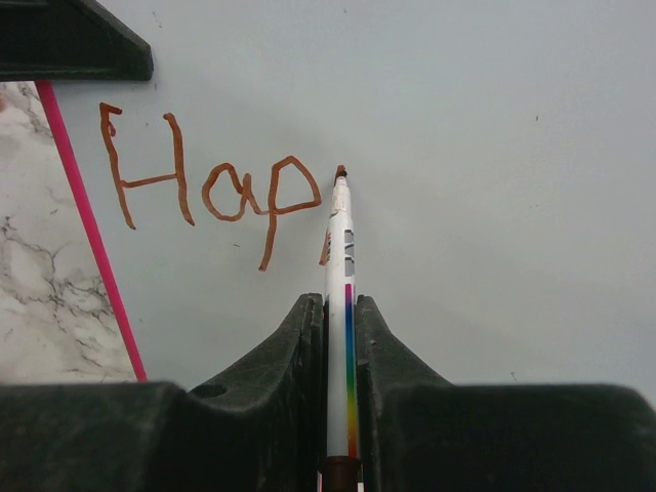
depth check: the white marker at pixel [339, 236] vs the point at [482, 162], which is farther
The point at [482, 162]
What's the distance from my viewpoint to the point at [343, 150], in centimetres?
19.5 cm
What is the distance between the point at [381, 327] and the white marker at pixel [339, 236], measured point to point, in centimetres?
5.8 cm
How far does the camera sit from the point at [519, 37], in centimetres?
17.0 cm
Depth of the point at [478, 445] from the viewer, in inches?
1.2 in
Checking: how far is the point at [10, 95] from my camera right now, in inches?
16.7 in
